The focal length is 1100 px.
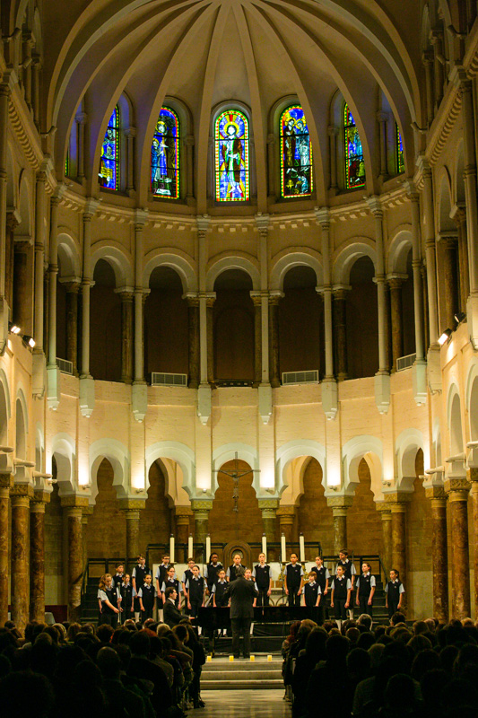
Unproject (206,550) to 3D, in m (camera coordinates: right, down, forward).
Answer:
(-0.81, 4.78, 27.41)

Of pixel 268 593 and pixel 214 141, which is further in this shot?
pixel 214 141

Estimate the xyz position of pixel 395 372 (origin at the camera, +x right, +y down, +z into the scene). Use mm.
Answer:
(4355, 388, 30609)

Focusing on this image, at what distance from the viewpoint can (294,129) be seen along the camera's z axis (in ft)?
111

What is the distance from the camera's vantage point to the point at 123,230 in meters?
32.6

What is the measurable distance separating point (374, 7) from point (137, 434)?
1338 cm

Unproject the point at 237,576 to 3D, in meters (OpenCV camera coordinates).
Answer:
(-0.04, 4.45, 22.42)

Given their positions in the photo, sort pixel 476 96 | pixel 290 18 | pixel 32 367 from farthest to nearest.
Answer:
pixel 290 18 → pixel 32 367 → pixel 476 96

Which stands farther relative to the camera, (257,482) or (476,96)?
(257,482)

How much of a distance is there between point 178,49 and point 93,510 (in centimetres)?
1430

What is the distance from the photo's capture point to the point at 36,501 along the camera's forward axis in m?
26.9

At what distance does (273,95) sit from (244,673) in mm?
19539

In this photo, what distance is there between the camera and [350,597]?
24.0m

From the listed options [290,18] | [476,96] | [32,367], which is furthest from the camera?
[290,18]

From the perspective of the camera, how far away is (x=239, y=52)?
32875 millimetres

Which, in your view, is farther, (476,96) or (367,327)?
(367,327)

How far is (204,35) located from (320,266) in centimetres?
760

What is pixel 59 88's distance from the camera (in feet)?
92.8

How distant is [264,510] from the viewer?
32.0 meters

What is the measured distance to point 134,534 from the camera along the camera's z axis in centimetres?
3144

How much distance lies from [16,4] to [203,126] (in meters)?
10.7

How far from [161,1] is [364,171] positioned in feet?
24.8

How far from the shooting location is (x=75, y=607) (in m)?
29.1
